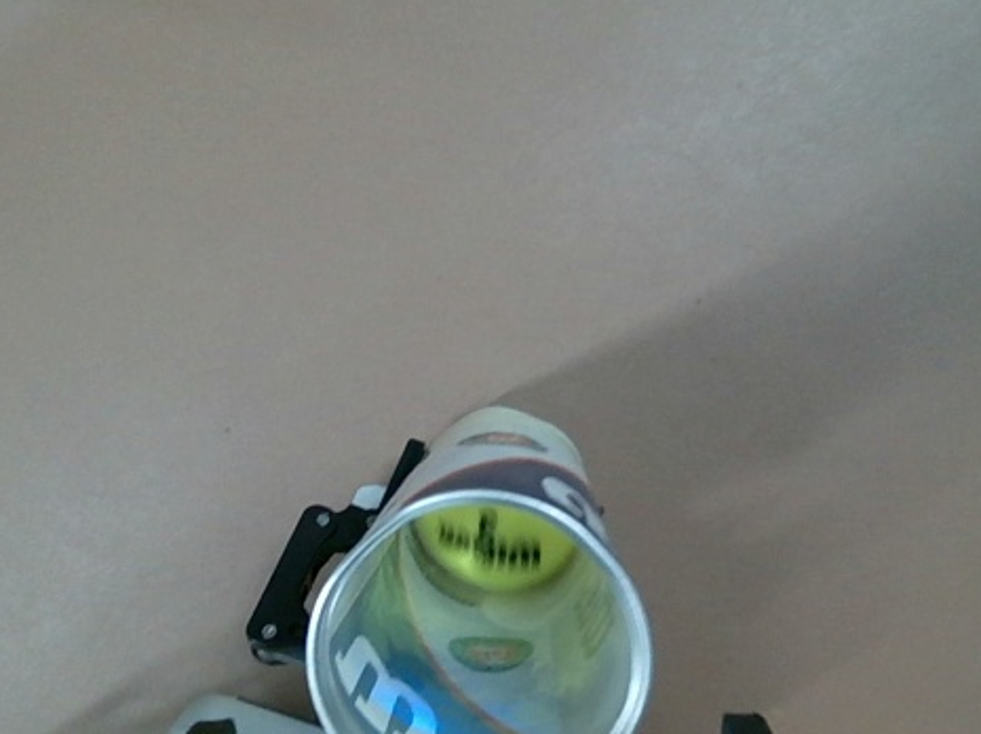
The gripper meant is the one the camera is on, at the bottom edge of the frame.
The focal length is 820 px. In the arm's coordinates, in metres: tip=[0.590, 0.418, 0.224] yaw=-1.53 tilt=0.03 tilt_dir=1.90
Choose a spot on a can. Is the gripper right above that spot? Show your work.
Can: at (482, 657)
Spot straight below the gripper: (512, 565)
Gap right in the picture ≈ -0.008 m
Gap up in the picture ≈ -0.018 m
Picture right, in the arm's axes = (cos(yaw), sin(yaw)) = (cos(-1.53), sin(-1.53)) = (0.041, -0.999)
Picture up, in the arm's axes = (-sin(yaw), cos(yaw)) = (0.999, 0.041)
Move = gap right × picture right + gap up × picture up = -0.008 × (0.041, -0.999) + (-0.018) × (0.999, 0.041) = (-0.018, 0.007) m
New position = tip + move = (0.590, 0.418) + (-0.018, 0.007) = (0.572, 0.425) m
Distance to move = √((-0.018)² + 0.007²) = 0.019 m
Lined up (within 0.02 m)? 0.019 < 0.02, so yes
